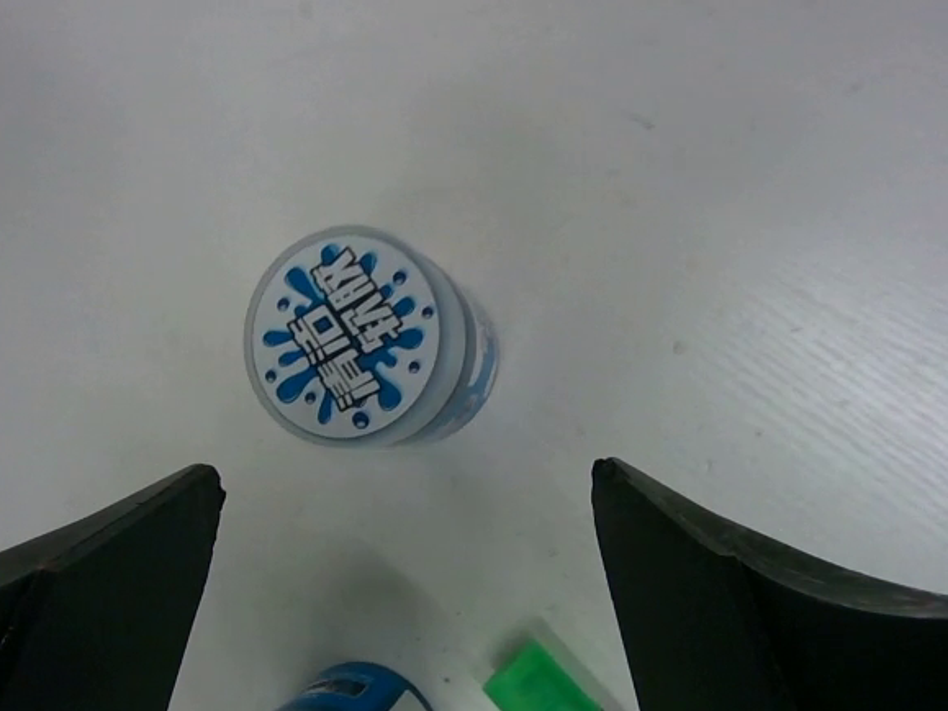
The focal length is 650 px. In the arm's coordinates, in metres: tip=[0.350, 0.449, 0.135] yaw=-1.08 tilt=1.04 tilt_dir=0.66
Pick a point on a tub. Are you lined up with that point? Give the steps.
Tub: at (367, 338)
Where the gripper would land, going straight down: (487, 478)
Offset right in the image ≈ -0.019 m
Offset up in the image ≈ 0.039 m
Image right, in the arm's axes = (cos(yaw), sin(yaw)) = (cos(-1.08), sin(-1.08)) = (0.471, -0.882)
Image up, in the arm's axes = (-sin(yaw), cos(yaw)) = (0.882, 0.471)
Move = offset right * image right + offset up * image up = -0.019 * (0.471, -0.882) + 0.039 * (0.882, 0.471) = (0.025, 0.035) m
Target = tip + move = (0.350, 0.449) + (0.025, 0.035) = (0.375, 0.484) m
Distance to move = sqrt(0.025^2 + 0.035^2) = 0.043 m
Lined up (within 0.02 m)? 0.043 >= 0.02, so no
